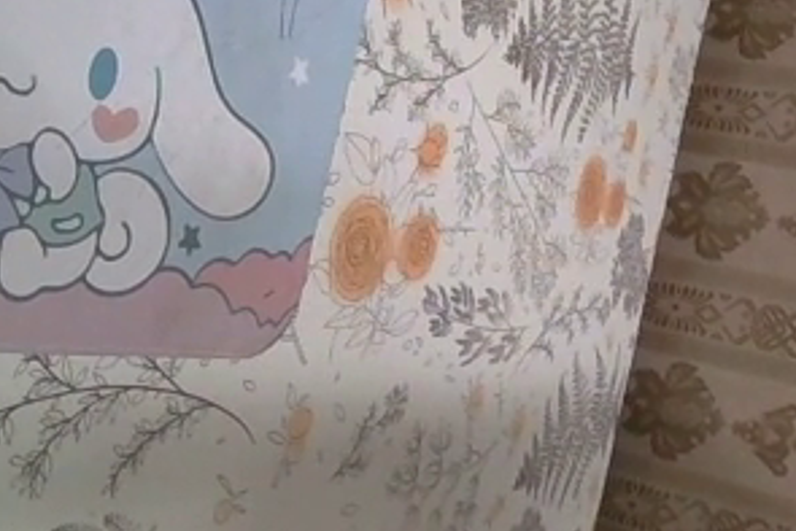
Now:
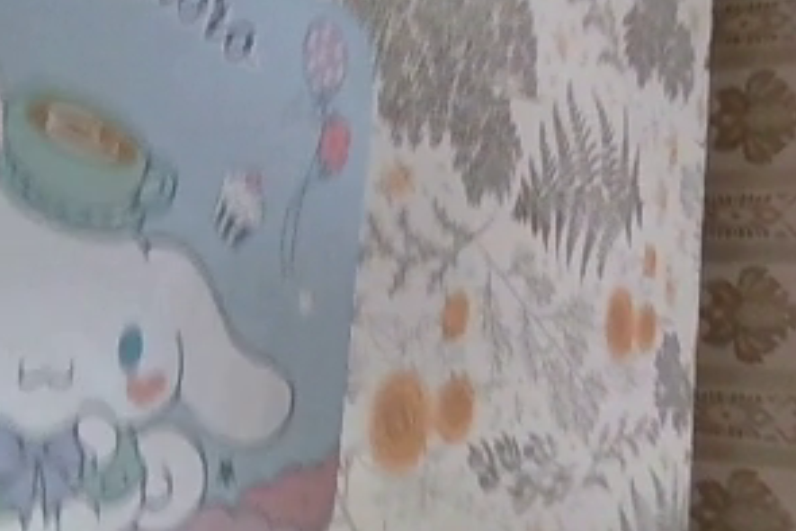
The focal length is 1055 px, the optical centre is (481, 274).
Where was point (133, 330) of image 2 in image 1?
[108, 52]
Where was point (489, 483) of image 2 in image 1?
[440, 330]
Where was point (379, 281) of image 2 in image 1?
[361, 94]
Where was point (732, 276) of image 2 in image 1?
[705, 169]
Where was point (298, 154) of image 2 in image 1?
out of view
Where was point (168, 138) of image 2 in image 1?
out of view
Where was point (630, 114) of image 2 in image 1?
out of view
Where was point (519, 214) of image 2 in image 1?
[511, 57]
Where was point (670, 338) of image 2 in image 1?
[636, 219]
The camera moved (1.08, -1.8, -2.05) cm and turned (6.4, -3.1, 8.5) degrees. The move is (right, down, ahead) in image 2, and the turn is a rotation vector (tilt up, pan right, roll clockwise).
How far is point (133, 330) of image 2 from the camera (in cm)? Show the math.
In image 1: (108, 52)
Lens distortion: small
Corrected for the turn = (108, 52) rotated by (-6.4, 3.1, -8.5) degrees = (157, 226)
Shift in y = 226 - 330 = -104 px
Pixels from centre = 226 - 274 = -48 px
Depth = (focal length · move down - pixels from centre · move ahead) / shift = (1055 · (-1.8) - (-48) · (-2.05)) / (-104) = (-1899 - 98.4) / (-104) = -1997.4 / (-104) = 19.2 cm
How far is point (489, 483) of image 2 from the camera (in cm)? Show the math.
In image 1: (440, 330)
Lens distortion: small
Corrected for the turn = (440, 330) rotated by (-6.4, 3.1, -8.5) degrees = (514, 450)
Shift in y = 450 - 483 = -33 px
Pixels from centre = 450 - 274 = 176 px
Depth = (focal length · move down - pixels from centre · move ahead) / shift = (1055 · (-1.8) - 176 · (-2.05)) / (-33) = (-1899 - (-360.8)) / (-33) = -1538.2 / (-33) = 46.6 cm
